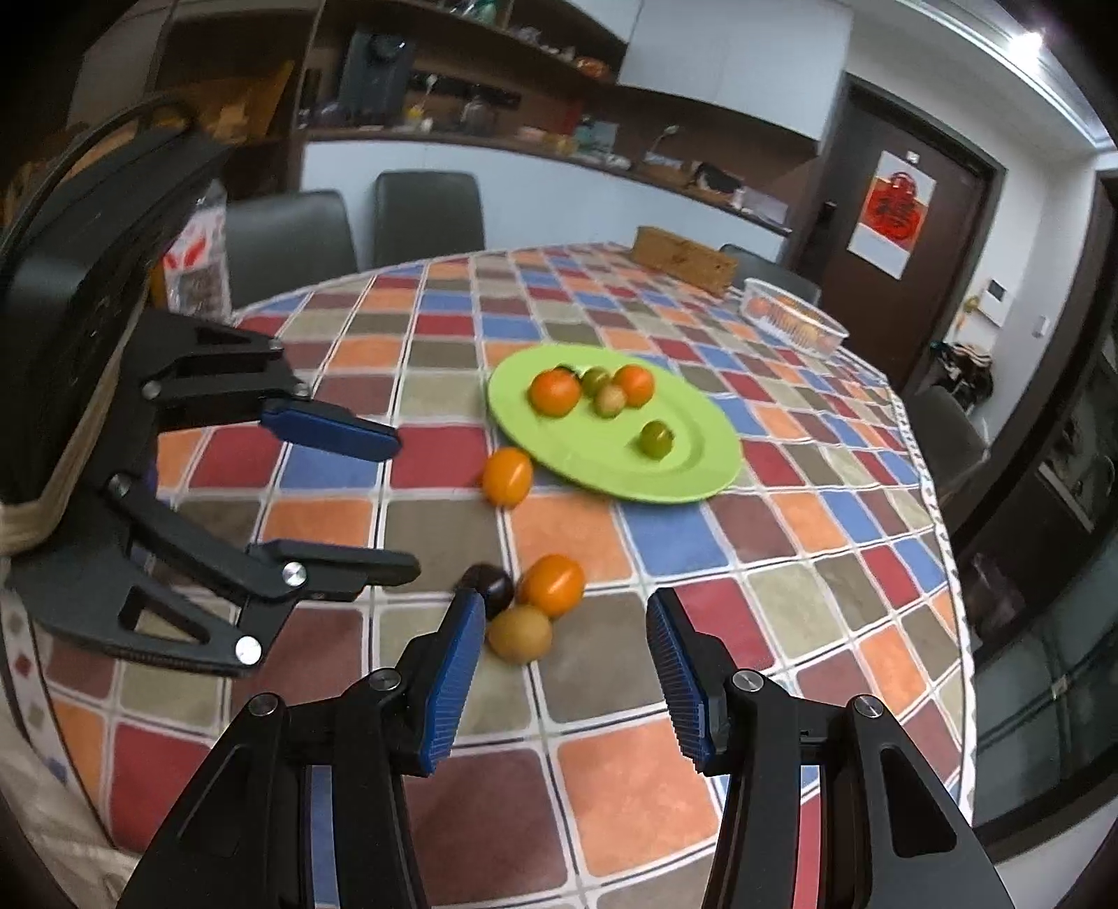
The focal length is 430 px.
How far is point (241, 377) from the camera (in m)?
0.123
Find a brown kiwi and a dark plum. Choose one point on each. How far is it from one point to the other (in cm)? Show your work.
Brown kiwi: pixel (519, 633), depth ≈ 18.3 cm
Dark plum: pixel (493, 584), depth ≈ 20.2 cm
Gap in the image plane ≈ 2.3 cm
Depth gap = 20.2 - 18.3 = 1.9 cm
Total distance = √(gap in the image plane² + depth gap²) = √(2.3² + 1.9²) = 3.0 cm
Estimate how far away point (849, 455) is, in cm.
46.2
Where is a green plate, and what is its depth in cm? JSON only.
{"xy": [699, 448], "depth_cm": 35.5}
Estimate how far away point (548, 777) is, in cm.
15.5
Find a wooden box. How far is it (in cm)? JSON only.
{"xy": [685, 259], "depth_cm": 90.4}
